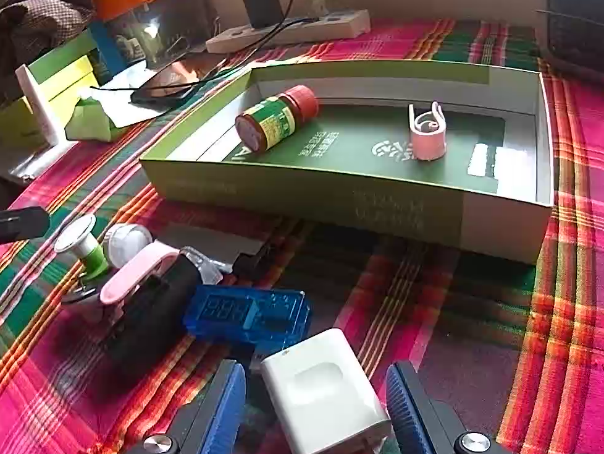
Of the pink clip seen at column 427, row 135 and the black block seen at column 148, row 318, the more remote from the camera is the pink clip.
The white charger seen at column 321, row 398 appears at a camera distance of 114mm.
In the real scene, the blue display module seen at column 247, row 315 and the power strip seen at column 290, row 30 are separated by 463mm, point to point.
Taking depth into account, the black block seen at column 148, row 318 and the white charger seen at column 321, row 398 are 90mm apart.
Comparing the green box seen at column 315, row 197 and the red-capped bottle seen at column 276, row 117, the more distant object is the red-capped bottle.
